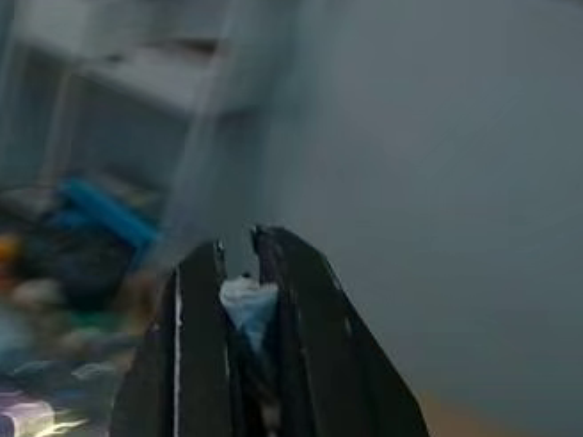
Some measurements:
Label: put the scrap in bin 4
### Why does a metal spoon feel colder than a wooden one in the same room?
Metal conducts heat away from your hand faster than wood does.

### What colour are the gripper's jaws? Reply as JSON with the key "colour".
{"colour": "black"}

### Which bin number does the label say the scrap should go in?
Bin 4

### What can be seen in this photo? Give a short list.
Dark gripper jaws, a crumpled pale scrap, a pale grey surface, blurred clutter

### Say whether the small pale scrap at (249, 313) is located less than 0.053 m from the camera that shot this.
No

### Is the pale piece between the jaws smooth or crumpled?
Crumpled

